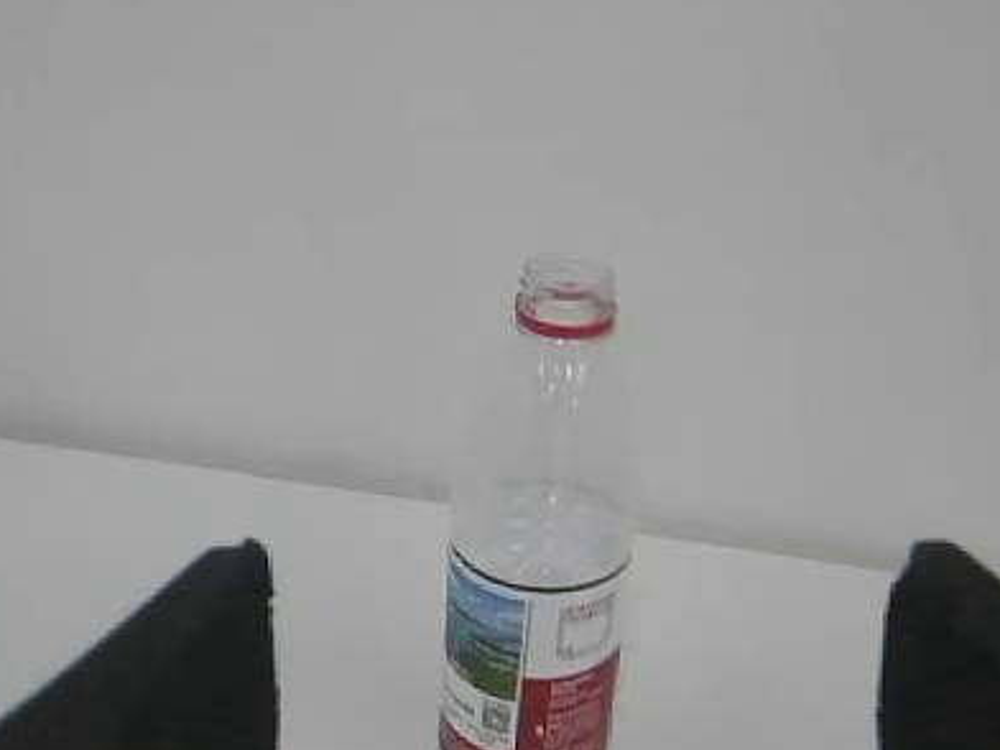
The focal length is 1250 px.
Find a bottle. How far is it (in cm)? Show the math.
Location: (542, 491)
Endpoints: (451, 555), (627, 565)
Size in the image = sqrt((627 - 451)^2 + (565 - 555)^2) = 176 px
True size ≈ 5.8 cm
Depth = focal length * true size / size in the image = 1250 * 5.8 / 176 = 41.2 cm
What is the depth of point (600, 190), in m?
0.602
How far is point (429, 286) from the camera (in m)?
0.640
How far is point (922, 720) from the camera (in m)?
0.108
